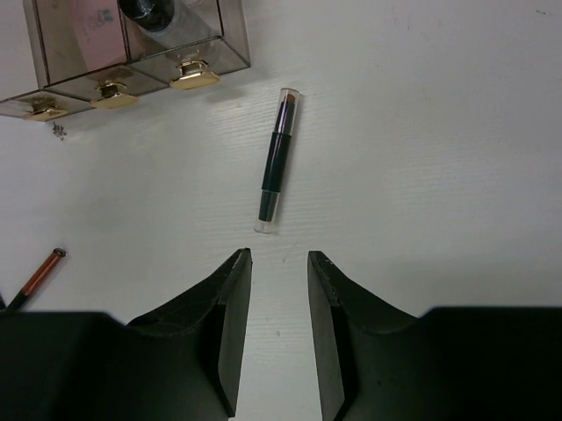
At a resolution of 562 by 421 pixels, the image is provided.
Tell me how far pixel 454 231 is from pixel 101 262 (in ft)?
1.095

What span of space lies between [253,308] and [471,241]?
190mm

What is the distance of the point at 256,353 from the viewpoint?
0.318 m

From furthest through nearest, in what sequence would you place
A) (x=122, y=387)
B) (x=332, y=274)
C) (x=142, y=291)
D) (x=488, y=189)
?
(x=142, y=291) → (x=488, y=189) → (x=332, y=274) → (x=122, y=387)

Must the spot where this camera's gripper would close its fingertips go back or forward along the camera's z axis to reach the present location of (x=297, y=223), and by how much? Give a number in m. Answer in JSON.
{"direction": "forward", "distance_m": 0.149}

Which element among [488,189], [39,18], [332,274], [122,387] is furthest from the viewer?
[39,18]

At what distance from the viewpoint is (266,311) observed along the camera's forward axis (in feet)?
1.024

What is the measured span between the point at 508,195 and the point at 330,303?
0.233 meters

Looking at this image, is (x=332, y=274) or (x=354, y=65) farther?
(x=354, y=65)

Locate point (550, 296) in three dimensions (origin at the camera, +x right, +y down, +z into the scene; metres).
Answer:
(0.201, 0.065, 0.252)

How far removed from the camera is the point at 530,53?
0.244m

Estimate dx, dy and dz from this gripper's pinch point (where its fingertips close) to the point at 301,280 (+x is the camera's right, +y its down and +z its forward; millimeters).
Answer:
(21, 41, 152)

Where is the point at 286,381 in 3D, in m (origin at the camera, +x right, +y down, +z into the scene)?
(0.008, 0.156, 0.312)

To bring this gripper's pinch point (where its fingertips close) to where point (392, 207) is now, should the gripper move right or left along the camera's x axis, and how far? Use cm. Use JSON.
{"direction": "right", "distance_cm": 9.2}

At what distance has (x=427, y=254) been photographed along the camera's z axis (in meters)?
0.272

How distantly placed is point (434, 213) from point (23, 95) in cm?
34.9

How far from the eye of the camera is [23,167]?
1.225 feet

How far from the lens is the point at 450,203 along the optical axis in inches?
10.44

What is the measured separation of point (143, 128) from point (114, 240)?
4.61 inches

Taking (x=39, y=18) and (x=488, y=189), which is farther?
(x=39, y=18)

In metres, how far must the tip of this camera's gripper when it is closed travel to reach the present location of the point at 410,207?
0.164

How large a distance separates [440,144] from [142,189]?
0.879 feet

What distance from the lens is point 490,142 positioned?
25.5cm

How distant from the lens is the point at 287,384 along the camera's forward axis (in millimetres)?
312

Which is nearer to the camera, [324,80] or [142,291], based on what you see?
[324,80]

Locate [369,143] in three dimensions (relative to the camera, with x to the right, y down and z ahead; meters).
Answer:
(0.073, -0.053, 0.278)

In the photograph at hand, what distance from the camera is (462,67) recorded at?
0.840 feet
